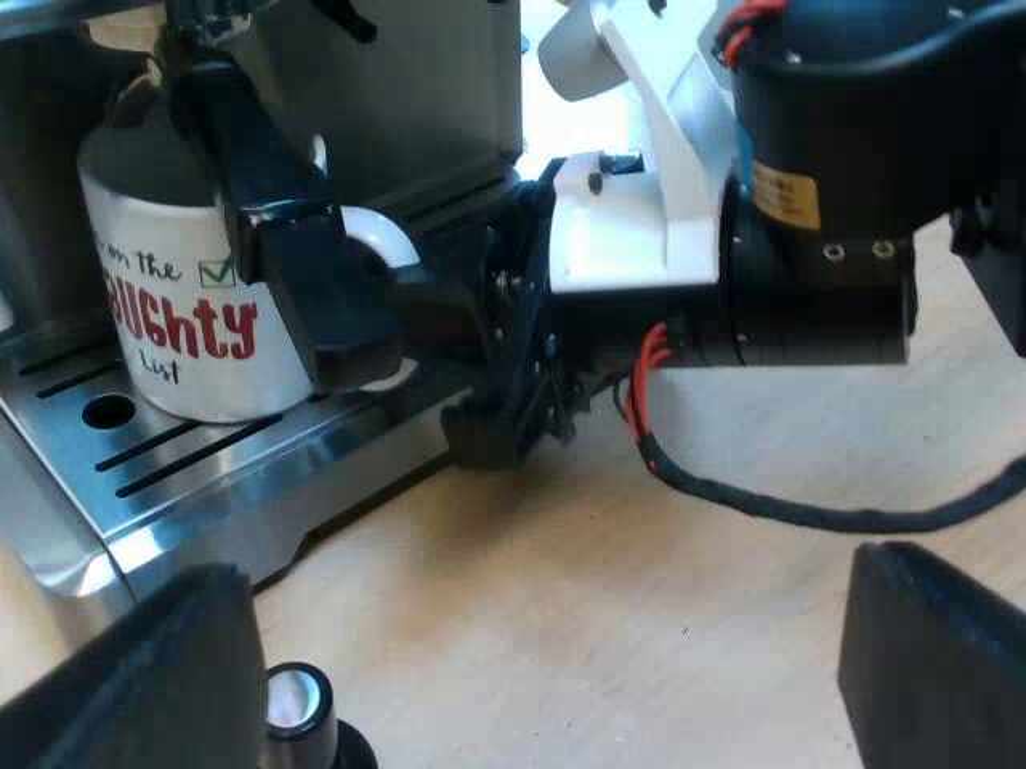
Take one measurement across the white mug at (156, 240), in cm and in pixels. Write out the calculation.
Actual size: about 11.3 cm
Opposite edges: (103, 125), (240, 420)
Size in pixels = sqrt((240 - 103)^2 + (420 - 125)^2) = 325 px
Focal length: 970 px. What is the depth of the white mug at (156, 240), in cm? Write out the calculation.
Depth = focal length * actual size / size in pixels = 970 * 11.3 / 325 = 33.7 cm
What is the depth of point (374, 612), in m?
0.383
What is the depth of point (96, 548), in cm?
32.7
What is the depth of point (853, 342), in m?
0.290
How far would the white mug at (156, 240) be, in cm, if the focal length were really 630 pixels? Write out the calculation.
Depth = focal length * actual size / size in pixels = 630 * 11.3 / 325 = 21.9 cm
